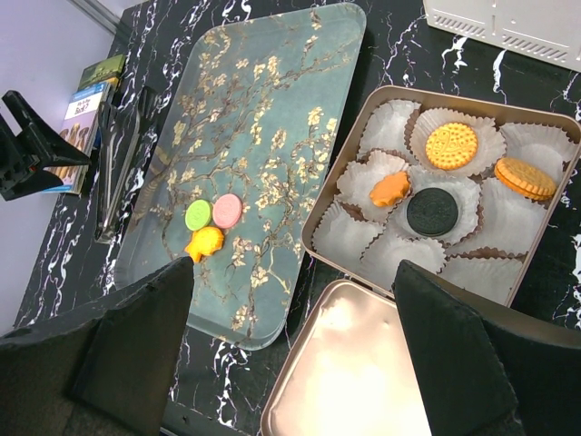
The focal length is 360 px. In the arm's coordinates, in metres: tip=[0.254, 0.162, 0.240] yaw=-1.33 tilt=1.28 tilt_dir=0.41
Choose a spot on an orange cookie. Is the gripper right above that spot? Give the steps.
Orange cookie: at (452, 144)
Going straight down, the gripper lands at: (409, 316)
Gap right in the picture ≈ 0.064 m
Gap up in the picture ≈ 0.155 m
Picture right, in the arm's axes = (cos(yaw), sin(yaw)) = (cos(-1.33), sin(-1.33)) = (0.238, -0.971)
Picture up, in the arm's axes = (-sin(yaw), cos(yaw)) = (0.971, 0.238)
Move = gap right * picture right + gap up * picture up = 0.064 * (0.238, -0.971) + 0.155 * (0.971, 0.238) = (0.166, -0.025) m
Goal = tip + move = (0.254, 0.162) + (0.166, -0.025) = (0.420, 0.137) m
Length of the move = sqrt(0.166^2 + (-0.025)^2) = 0.168 m
Lined up (within 0.02 m)? 0.168 >= 0.02, so no
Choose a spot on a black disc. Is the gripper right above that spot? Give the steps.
Black disc: at (432, 209)
Going straight down, the gripper lands at: (409, 316)
Gap right in the picture ≈ 0.036 m
Gap up in the picture ≈ 0.095 m
Picture right, in the arm's axes = (cos(yaw), sin(yaw)) = (cos(-1.33), sin(-1.33)) = (0.238, -0.971)
Picture up, in the arm's axes = (-sin(yaw), cos(yaw)) = (0.971, 0.238)
Move = gap right * picture right + gap up * picture up = 0.036 * (0.238, -0.971) + 0.095 * (0.971, 0.238) = (0.101, -0.012) m
Goal = tip + move = (0.254, 0.162) + (0.101, -0.012) = (0.355, 0.150) m
Length of the move = sqrt(0.101^2 + (-0.012)^2) = 0.102 m
Lined up (within 0.02 m)? 0.102 >= 0.02, so no
